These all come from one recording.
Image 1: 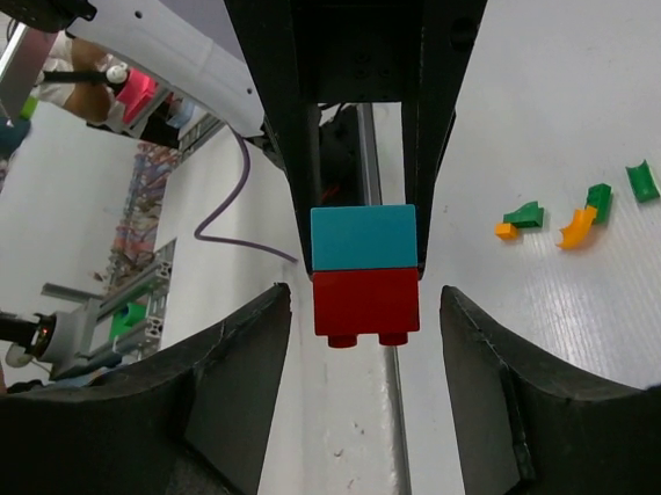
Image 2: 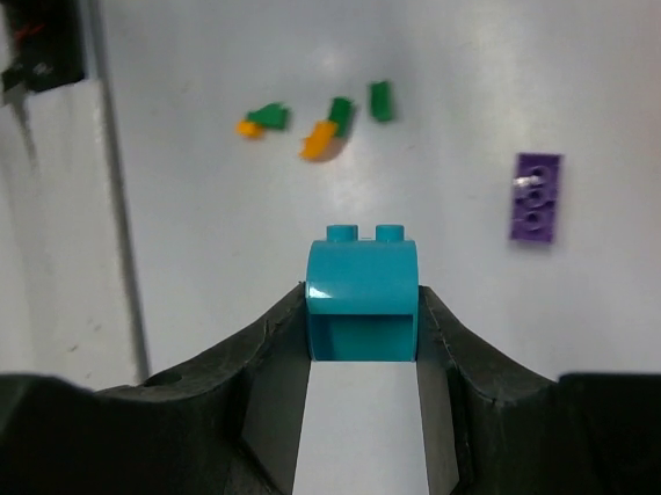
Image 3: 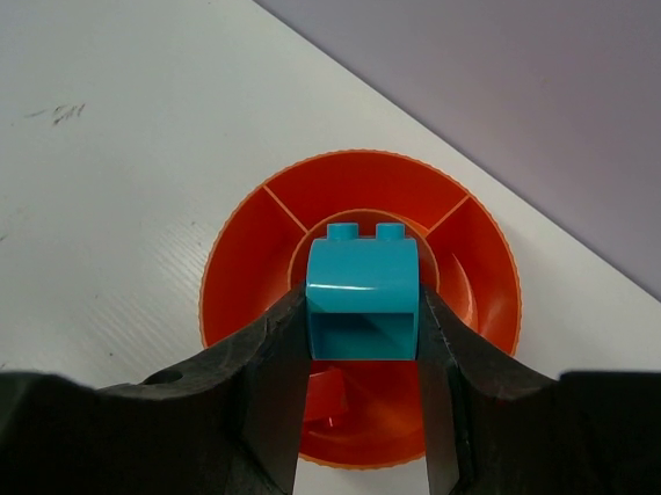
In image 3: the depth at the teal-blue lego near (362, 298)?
13.7 cm

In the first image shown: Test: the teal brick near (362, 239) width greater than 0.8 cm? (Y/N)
Y

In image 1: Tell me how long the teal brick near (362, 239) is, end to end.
3.1 cm

